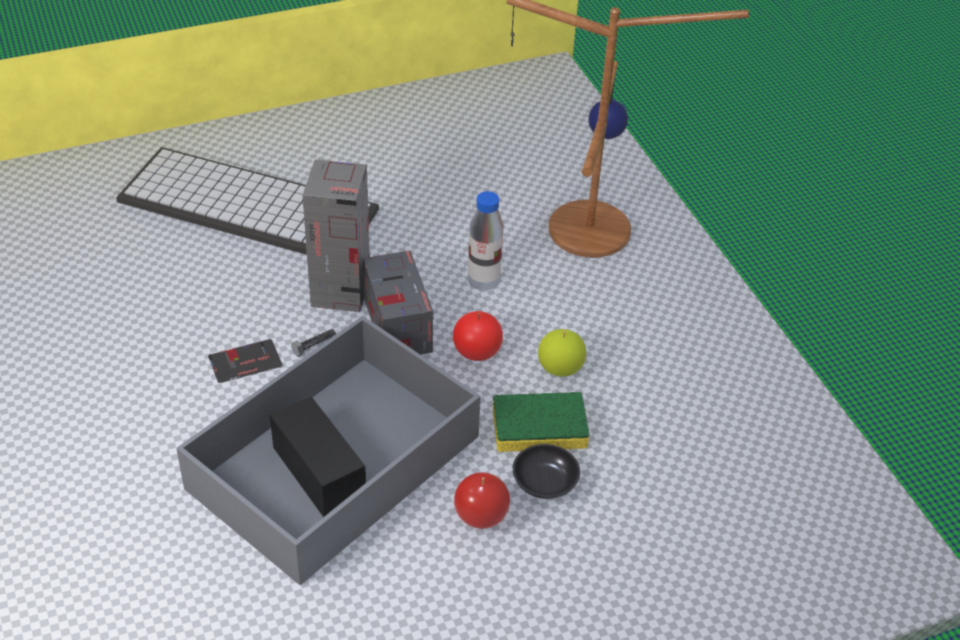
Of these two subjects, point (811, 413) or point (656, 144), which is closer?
point (811, 413)

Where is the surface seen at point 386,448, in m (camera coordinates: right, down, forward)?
(-0.114, 0.157, 1.655)

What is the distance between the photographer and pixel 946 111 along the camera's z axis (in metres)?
3.459

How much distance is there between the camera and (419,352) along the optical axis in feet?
5.809

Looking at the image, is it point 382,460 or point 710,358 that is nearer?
point 382,460

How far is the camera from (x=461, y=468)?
1.640 metres

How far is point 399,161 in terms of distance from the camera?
6.784 ft

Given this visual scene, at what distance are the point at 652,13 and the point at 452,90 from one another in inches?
66.72

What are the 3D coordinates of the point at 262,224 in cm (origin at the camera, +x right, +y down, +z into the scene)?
(-30.9, -13.6, 192.6)

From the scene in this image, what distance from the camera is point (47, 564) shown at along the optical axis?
1.521m

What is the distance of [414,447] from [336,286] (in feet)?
1.064

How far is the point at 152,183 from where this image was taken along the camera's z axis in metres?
1.983

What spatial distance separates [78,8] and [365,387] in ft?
7.704

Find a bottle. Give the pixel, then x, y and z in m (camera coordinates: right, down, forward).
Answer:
[485, 243], at (0.007, -0.102, 1.808)

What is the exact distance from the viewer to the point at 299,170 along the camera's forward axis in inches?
80.46

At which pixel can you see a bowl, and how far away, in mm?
[546,471], 1636 mm

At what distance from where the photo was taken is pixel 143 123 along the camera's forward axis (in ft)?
6.841

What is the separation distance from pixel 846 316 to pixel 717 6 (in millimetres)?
1245

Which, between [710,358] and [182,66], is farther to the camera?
[182,66]
